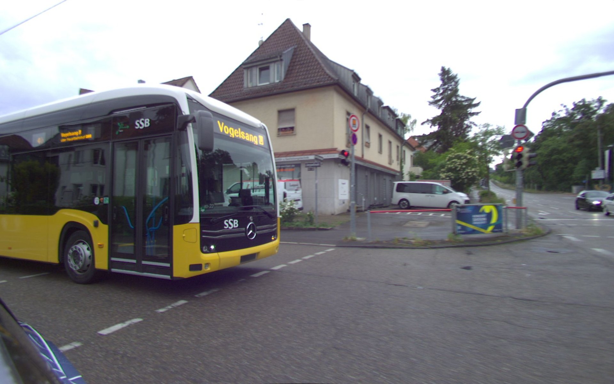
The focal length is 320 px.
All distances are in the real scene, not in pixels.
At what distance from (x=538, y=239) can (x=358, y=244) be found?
577 centimetres

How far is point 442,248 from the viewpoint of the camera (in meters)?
9.22

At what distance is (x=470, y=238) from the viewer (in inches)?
407

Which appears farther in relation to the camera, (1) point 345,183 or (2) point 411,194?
(2) point 411,194

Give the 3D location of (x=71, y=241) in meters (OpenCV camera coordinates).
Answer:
(-4.12, 0.87, 5.71)

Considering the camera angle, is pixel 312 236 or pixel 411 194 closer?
pixel 312 236

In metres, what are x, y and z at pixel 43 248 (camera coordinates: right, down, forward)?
(-4.68, 1.00, 5.76)

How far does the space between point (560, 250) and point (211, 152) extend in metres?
9.18

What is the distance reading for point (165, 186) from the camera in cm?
462

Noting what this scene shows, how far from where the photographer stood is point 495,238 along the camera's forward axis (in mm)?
10401

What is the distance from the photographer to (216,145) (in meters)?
5.54

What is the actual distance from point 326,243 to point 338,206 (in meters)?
7.52

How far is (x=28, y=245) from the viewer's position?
6040 millimetres

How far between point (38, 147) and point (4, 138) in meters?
1.35

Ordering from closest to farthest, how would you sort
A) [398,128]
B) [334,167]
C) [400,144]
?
[334,167] < [400,144] < [398,128]

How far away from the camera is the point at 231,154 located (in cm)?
607

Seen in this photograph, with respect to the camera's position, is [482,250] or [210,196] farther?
[482,250]

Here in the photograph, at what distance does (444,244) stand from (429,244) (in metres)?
0.44

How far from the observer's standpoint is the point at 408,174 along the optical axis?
38950 millimetres

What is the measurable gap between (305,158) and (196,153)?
36.2ft

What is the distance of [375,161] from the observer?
25.2m

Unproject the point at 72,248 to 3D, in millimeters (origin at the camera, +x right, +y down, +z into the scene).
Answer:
(-3846, 935, 5345)

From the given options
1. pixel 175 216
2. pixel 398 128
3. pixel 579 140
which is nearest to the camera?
pixel 175 216
